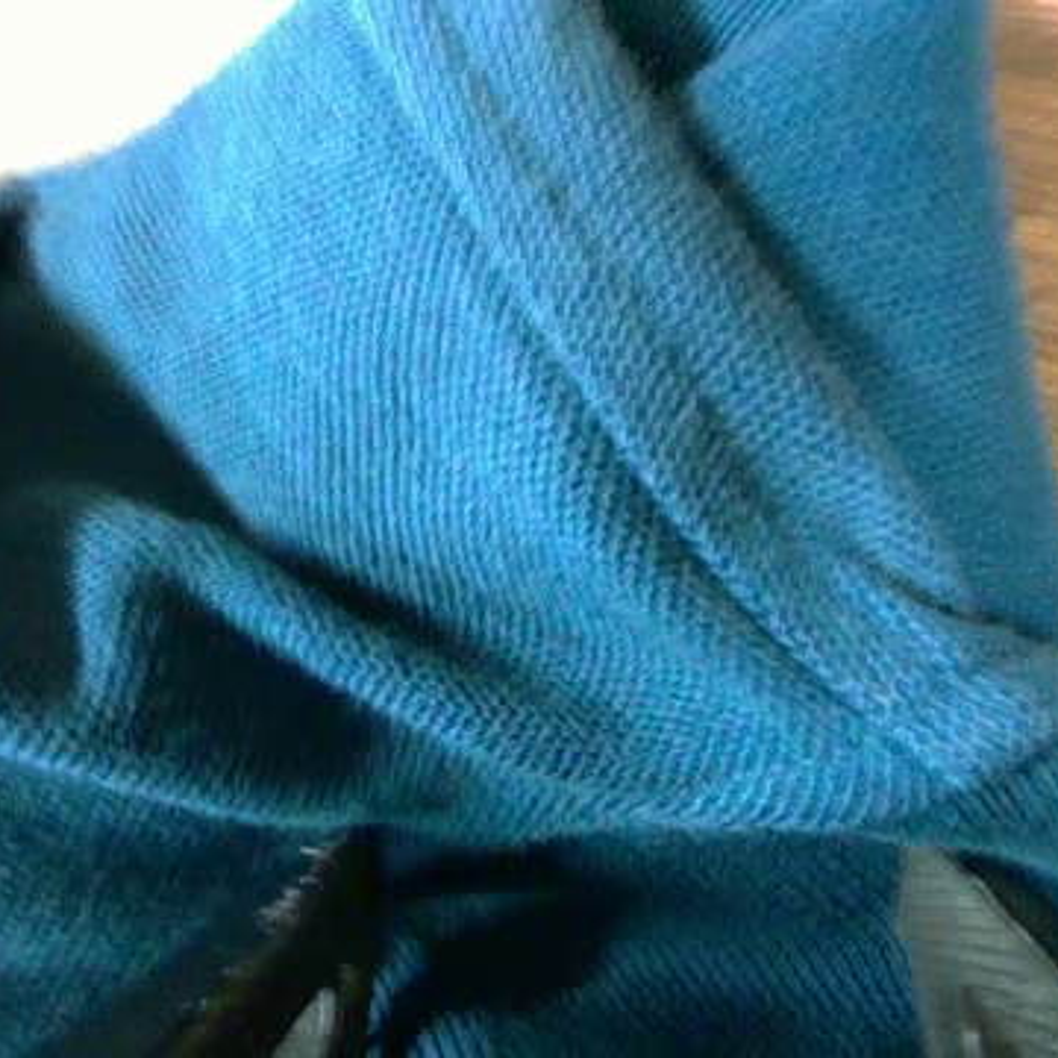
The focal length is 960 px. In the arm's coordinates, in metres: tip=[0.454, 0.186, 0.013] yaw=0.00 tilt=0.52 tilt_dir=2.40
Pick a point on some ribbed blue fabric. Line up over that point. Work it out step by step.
Ribbed blue fabric: at (398, 459)
Spot straight below the gripper: (680, 859)
Offset right in the picture ≈ -0.020 m
Offset up in the picture ≈ 0.041 m
Picture right, in the arm's axes = (cos(yaw), sin(yaw)) = (cos(0.00), sin(0.00)) = (1.000, 0.000)
Picture up, in the arm's axes = (-sin(yaw), cos(yaw)) = (0.000, 1.000)
Move = offset right · picture right + offset up · picture up = -0.020 · (1.000, 0.000) + 0.041 · (0.000, 1.000) = (-0.020, 0.041) m
New position = tip + move = (0.454, 0.186) + (-0.020, 0.041) = (0.434, 0.227) m
Length of the move = √((-0.020)² + 0.041²) = 0.046 m
Already lined up (within 0.02 m)? 0.046 ≥ 0.02, so no
